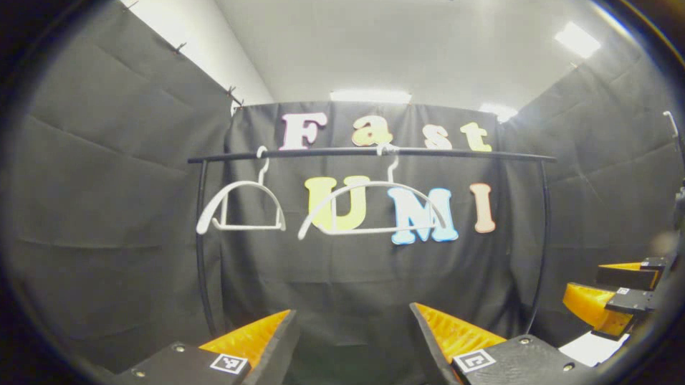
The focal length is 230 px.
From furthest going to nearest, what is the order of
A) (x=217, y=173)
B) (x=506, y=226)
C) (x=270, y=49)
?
(x=270, y=49) → (x=217, y=173) → (x=506, y=226)

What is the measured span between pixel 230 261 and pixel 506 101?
11.942ft

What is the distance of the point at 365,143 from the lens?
1.279m

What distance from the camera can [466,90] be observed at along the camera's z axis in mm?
2457

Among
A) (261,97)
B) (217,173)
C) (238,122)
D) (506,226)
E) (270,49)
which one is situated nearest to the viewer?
(506,226)

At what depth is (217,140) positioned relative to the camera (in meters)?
1.256

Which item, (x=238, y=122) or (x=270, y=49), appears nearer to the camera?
(x=238, y=122)

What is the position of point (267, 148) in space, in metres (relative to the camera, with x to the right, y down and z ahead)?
(-0.452, -0.300, 1.311)

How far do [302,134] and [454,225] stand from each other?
1.039m

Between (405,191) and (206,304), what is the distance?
0.990 metres

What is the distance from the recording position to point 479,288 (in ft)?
3.178

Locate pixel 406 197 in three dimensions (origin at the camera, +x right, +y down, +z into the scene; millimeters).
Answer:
(313, 28, 1087)

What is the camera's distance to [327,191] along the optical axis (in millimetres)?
1150

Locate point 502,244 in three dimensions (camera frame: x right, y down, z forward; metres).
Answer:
(0.874, 0.322, 1.002)

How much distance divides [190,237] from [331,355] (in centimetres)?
94.3

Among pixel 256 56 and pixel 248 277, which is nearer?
pixel 248 277

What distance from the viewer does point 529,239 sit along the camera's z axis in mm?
843

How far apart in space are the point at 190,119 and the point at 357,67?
7.388 feet

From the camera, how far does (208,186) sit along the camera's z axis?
108.1cm

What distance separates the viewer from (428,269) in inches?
37.15

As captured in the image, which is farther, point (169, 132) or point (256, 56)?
point (256, 56)

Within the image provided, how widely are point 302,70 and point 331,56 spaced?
1.569ft

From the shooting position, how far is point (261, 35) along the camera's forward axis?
193.6 cm
